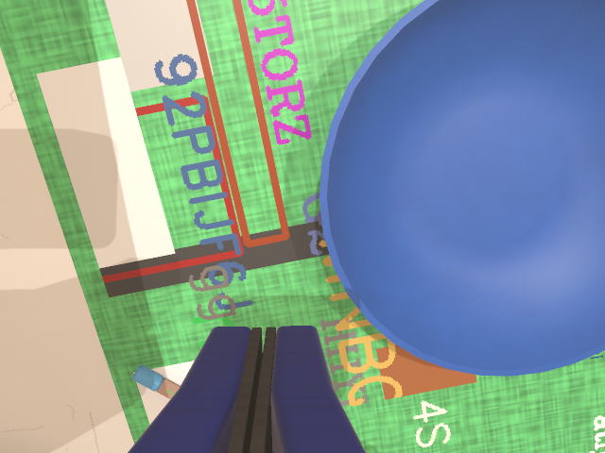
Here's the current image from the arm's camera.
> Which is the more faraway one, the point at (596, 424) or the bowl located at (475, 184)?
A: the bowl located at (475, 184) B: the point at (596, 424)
B: the point at (596, 424)
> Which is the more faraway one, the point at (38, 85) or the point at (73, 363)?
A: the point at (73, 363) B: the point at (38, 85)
A: the point at (73, 363)
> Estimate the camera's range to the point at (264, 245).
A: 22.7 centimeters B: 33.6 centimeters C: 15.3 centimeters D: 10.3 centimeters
A: 22.7 centimeters
